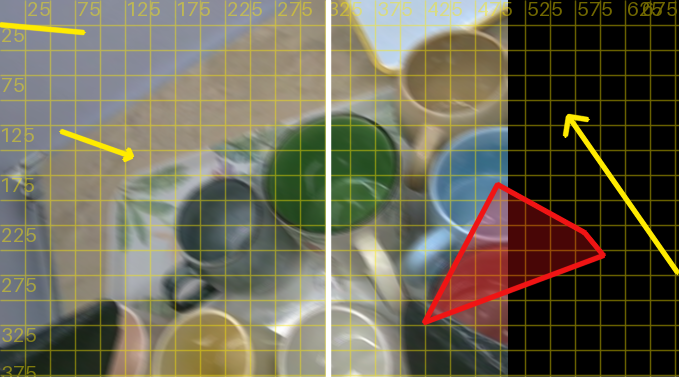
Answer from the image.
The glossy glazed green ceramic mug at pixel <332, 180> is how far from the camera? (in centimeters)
From where the picture was taken, the glossy glazed green ceramic mug at pixel <332, 180> is about 42.3 cm away.

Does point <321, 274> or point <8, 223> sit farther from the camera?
Of point <321, 274> and point <8, 223>, the camera is farther from point <8, 223>.

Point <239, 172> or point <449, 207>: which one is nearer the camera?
Of point <239, 172> and point <449, 207>, nearest the camera position is point <449, 207>.

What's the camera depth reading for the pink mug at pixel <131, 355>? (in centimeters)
The distance from the camera to the pink mug at pixel <131, 355> comes out to 43.2 cm.

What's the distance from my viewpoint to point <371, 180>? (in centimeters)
The z-distance from the camera to point <371, 180> is 41.8 cm.

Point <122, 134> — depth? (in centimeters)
The distance from the camera to point <122, 134> is 62.7 cm.

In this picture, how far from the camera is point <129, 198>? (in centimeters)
The estimated depth of point <129, 198> from the camera is 56.5 cm.

